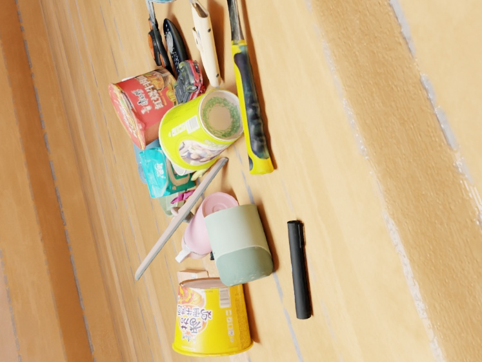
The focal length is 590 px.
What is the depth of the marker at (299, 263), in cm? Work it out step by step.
Edges: (294, 220), (304, 319)
Physical span parallel to the image plane: about 13.0 cm
Span in the image = sqrt((304 - 294)^2 + (319 - 220)^2) = 100 px
Depth = focal length * physical span / span in the image = 590 * 13.0 / 100 = 76.7 cm
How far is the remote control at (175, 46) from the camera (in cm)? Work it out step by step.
Edges: (163, 20), (179, 69)
Physical span parallel to the image plane: about 9.4 cm
Span in the image = sqrt((179 - 163)^2 + (69 - 20)^2) = 52 px
Depth = focal length * physical span / span in the image = 590 * 9.4 / 52 = 106.7 cm
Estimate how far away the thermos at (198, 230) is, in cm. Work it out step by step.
Edges: (222, 192), (181, 262)
Physical span parallel to the image plane: about 14.1 cm
Span in the image = sqrt((222 - 181)^2 + (262 - 192)^2) = 81 px
Depth = focal length * physical span / span in the image = 590 * 14.1 / 81 = 102.7 cm
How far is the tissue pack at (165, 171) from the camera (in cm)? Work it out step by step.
Edges: (157, 146), (173, 194)
Physical span parallel to the image plane: about 9.6 cm
Span in the image = sqrt((173 - 157)^2 + (194 - 146)^2) = 51 px
Depth = focal length * physical span / span in the image = 590 * 9.6 / 51 = 111.1 cm
